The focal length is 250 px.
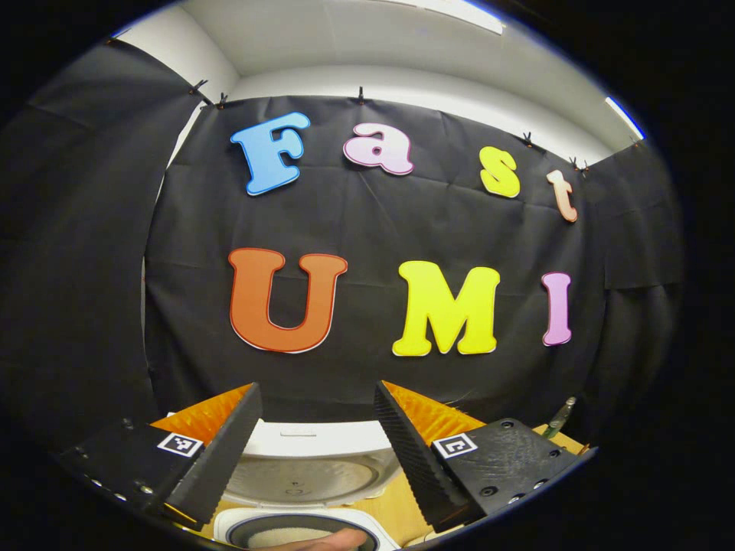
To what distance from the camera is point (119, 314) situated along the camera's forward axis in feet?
1.187

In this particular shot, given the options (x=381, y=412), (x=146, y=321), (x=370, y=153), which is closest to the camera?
(x=381, y=412)

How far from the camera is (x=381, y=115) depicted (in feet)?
2.173

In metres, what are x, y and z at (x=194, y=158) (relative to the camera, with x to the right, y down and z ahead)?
(-0.517, -0.429, 0.535)

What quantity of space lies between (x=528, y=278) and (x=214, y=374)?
96.5 cm

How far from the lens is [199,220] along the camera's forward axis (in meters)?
0.530

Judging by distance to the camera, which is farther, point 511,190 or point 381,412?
point 511,190

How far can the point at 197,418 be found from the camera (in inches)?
2.96

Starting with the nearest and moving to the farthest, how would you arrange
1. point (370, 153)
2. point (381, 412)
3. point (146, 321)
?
1. point (381, 412)
2. point (146, 321)
3. point (370, 153)

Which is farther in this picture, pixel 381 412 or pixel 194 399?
pixel 194 399

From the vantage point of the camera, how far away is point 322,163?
2.072 feet

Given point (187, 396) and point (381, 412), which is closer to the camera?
point (381, 412)

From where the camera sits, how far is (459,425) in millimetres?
89

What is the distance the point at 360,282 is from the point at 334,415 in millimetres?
405

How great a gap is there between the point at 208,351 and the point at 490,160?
108.6cm

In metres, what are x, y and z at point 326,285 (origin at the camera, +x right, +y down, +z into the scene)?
(-0.098, 0.028, 0.583)

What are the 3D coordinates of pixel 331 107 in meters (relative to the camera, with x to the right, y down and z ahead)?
(-0.092, -0.652, 0.644)

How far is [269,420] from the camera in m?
0.499

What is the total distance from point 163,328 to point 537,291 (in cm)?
111.9

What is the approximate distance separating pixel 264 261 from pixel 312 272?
0.125 meters

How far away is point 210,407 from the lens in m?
0.089

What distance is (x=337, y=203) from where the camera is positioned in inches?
24.52

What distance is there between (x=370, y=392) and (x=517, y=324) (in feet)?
1.608
